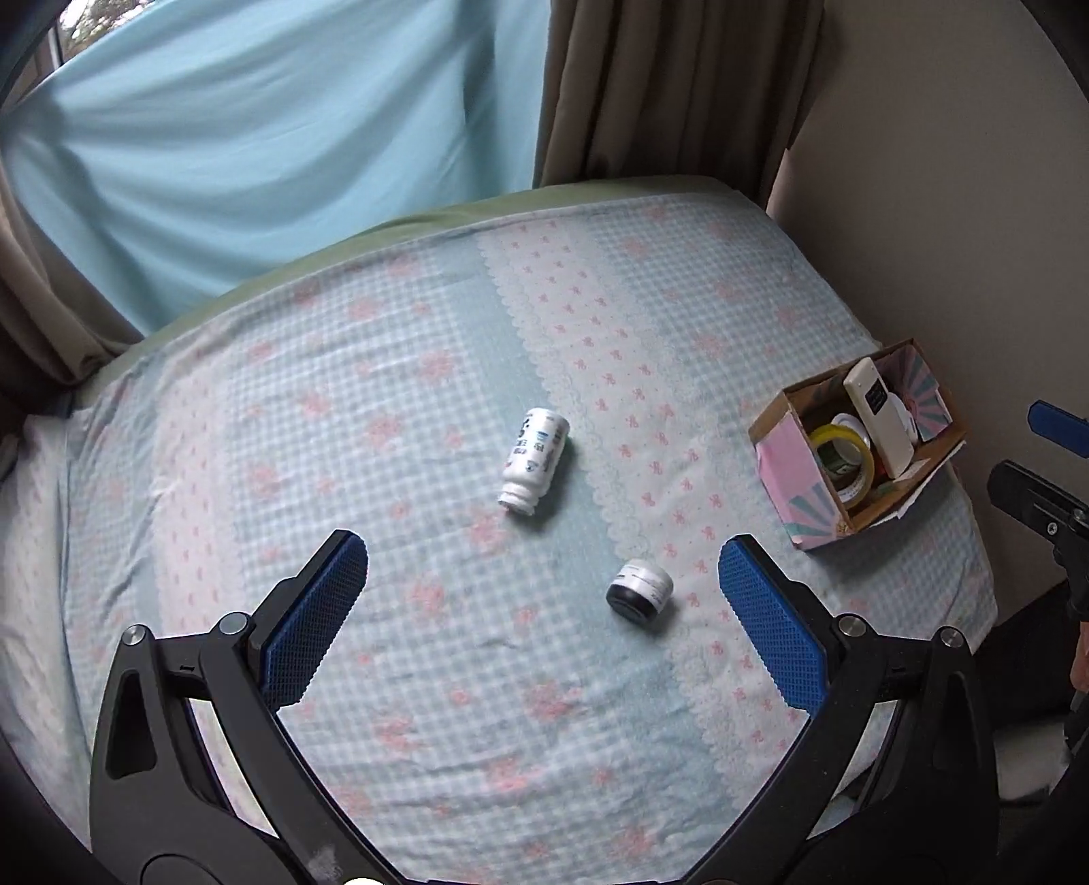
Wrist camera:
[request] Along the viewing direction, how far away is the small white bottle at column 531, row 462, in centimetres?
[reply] 41.5 centimetres
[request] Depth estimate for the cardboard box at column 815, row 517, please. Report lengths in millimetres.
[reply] 375 millimetres
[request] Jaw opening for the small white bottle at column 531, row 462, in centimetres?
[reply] 4.7 centimetres
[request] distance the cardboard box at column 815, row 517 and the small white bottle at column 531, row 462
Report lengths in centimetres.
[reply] 31.4 centimetres
